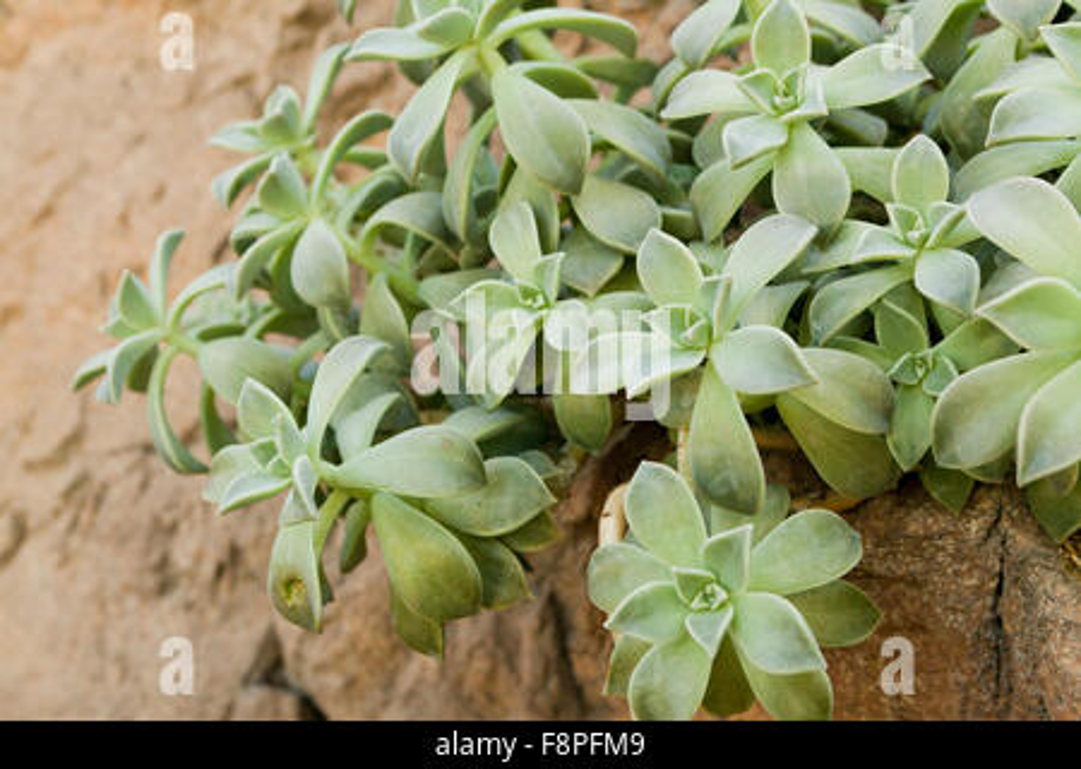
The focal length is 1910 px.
(1) At what distance from the camera does the rosette of leaves at (383, 491) appear, in inches? Format: JSON
Solution: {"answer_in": 24.6}
(2) Grasp planning: width of the succulent plant at (726, 604), in inches? Format: JSON
Solution: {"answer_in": 3.4}
(3) How much is the width of the fleshy leaf at (724, 448), in inches? Format: JSON
Solution: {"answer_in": 0.8}
(4) What is the maximum extent of the fleshy leaf at (724, 448), in inches? Format: JSON
Solution: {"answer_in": 1.7}
